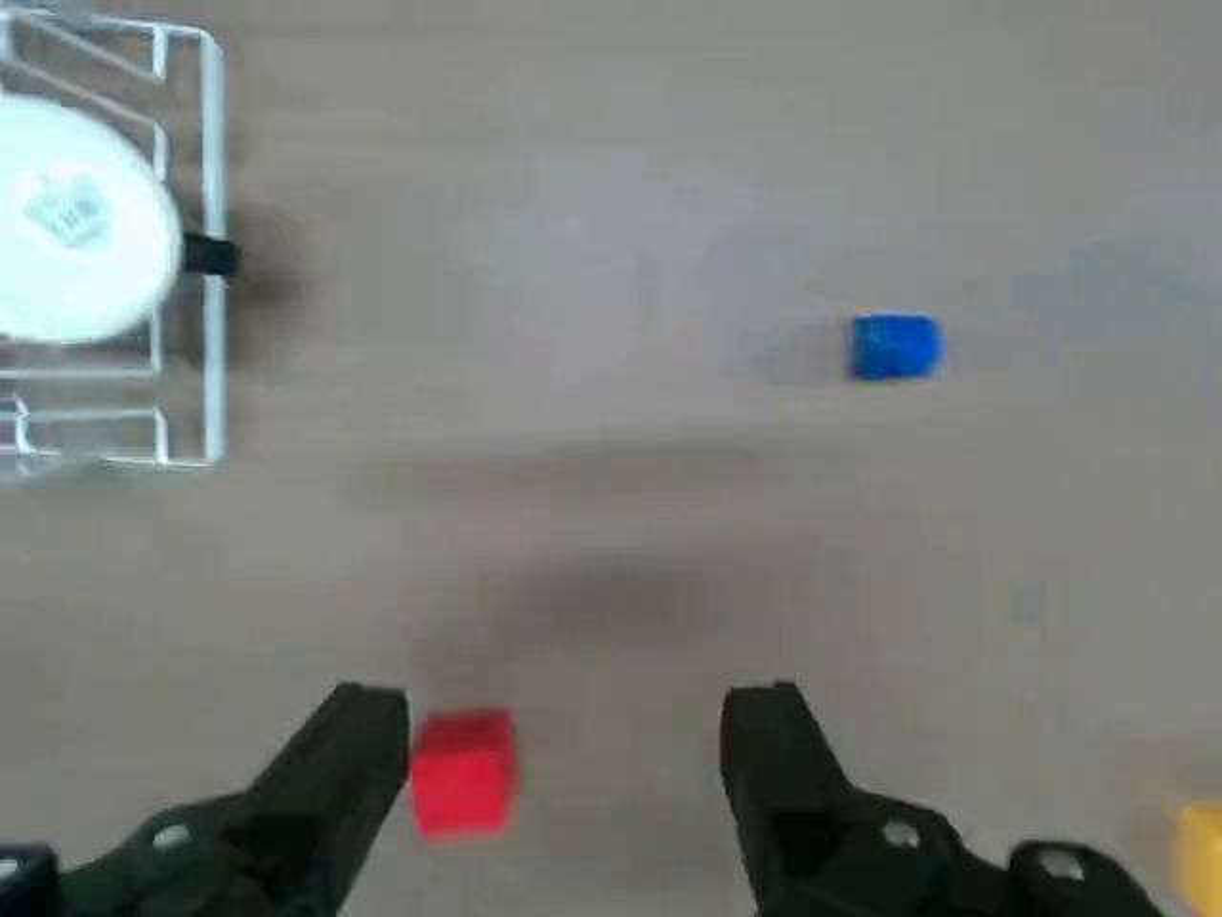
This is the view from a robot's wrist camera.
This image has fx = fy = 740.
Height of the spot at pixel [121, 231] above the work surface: 11.9 centimeters
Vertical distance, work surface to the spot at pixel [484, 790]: 4.7 centimeters
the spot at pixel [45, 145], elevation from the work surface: 13.3 centimeters
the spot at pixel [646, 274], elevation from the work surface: 0.0 centimeters
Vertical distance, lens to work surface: 42.0 centimeters
